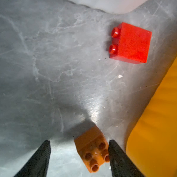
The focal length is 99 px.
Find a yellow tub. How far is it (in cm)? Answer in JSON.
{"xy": [174, 107], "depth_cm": 10.0}
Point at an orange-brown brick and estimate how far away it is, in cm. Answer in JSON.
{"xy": [91, 152], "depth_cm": 10.0}
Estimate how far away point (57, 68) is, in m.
0.10
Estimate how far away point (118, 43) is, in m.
0.10
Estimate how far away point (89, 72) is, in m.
0.11
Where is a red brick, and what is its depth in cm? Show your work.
Location: (131, 44)
Opposite edges: (112, 39), (149, 47)
Size in the image = √((149 - 112)² + (47 - 39)²) = 38 px
Physical size ≈ 4.2 cm
Depth = focal length × physical size / size in the image = 99 × 4.2 / 38 = 10.9 cm
